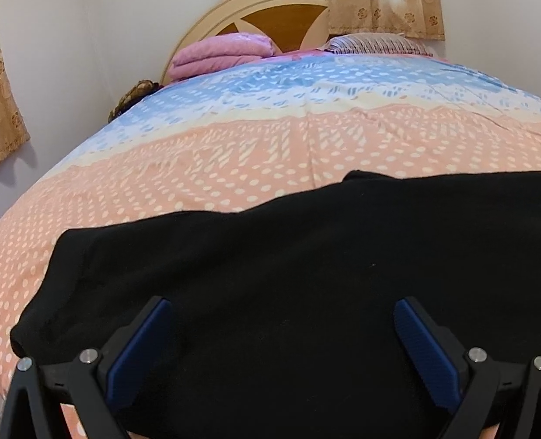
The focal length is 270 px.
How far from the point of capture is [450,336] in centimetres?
6.9

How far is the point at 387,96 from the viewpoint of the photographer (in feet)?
1.322

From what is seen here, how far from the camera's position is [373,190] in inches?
6.20

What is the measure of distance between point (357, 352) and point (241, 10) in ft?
6.294

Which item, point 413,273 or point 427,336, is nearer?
point 427,336

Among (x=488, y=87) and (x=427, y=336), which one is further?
(x=488, y=87)

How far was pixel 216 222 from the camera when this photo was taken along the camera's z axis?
16.2cm

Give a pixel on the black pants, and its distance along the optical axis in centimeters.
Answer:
(333,273), 12.8 centimeters

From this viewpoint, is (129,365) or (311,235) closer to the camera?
(129,365)

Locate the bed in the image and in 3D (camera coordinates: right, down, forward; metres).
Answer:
[246, 152], at (-0.029, -0.080, 0.311)

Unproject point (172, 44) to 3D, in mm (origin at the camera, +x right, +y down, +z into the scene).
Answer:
(-721, -1266, 1532)

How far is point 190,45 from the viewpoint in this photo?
123.6cm

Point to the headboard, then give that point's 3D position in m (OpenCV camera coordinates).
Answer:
[272,17], at (-0.001, -1.317, 1.370)

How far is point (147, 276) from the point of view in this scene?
14.3 centimetres

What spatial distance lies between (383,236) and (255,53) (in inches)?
55.26

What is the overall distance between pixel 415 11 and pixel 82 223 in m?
2.063

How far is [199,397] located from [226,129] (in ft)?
1.186

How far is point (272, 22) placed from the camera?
1.396 metres

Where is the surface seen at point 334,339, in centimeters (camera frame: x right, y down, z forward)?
(2.7, 5.1, 10.3)

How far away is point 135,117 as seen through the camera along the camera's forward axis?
70.9 cm
